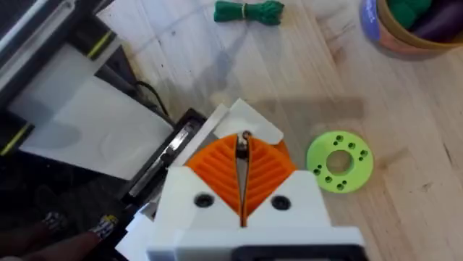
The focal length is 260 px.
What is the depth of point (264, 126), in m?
0.231
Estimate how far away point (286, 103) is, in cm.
39.5
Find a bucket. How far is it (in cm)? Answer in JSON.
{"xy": [405, 32], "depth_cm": 29.0}
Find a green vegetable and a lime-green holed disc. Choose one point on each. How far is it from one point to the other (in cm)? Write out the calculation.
Green vegetable: at (249, 11), depth: about 37.5 cm
Lime-green holed disc: at (340, 161), depth: about 38.8 cm
Difference across the image: about 25.3 cm
Depth difference = 38.8 - 37.5 = 1.3 cm
Straight-line distance = sqrt(difference across the image^2 + depth difference^2) = sqrt(25.3^2 + 1.3^2) = 25.3 cm
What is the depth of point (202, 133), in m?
0.220
